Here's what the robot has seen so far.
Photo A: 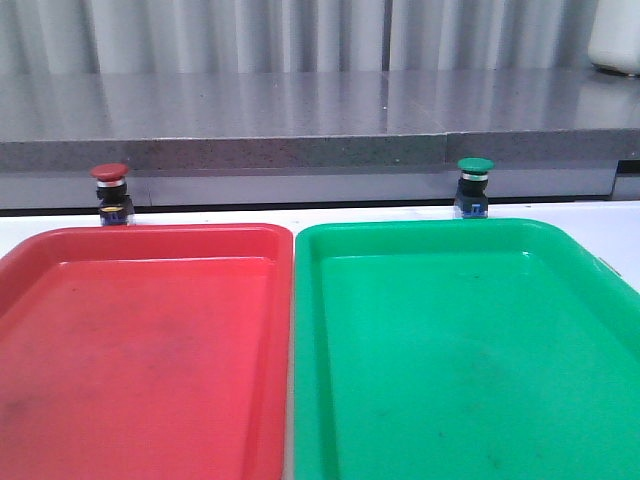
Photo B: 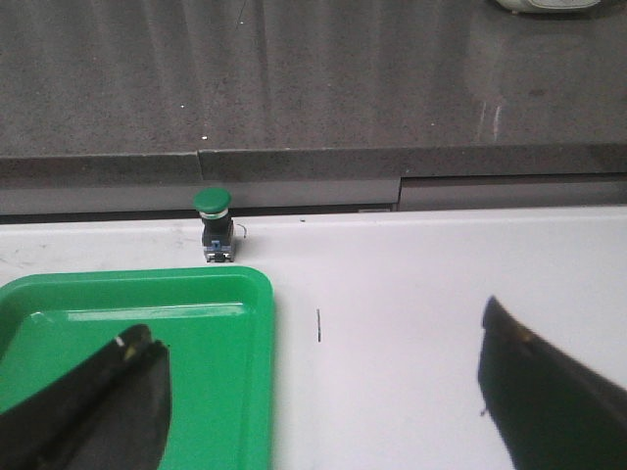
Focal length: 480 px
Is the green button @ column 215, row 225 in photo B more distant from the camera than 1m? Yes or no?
no
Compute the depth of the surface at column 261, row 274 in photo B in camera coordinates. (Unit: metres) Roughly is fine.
approx. 0.46m
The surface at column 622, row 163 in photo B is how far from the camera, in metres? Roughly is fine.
approx. 0.54m
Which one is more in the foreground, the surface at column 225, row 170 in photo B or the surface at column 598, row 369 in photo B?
the surface at column 598, row 369 in photo B
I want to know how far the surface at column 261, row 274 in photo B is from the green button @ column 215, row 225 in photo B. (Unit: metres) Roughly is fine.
approx. 0.07m
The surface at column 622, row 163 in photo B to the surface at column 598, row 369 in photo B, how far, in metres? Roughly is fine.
approx. 0.25m
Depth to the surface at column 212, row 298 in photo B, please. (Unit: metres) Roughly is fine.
approx. 0.47m
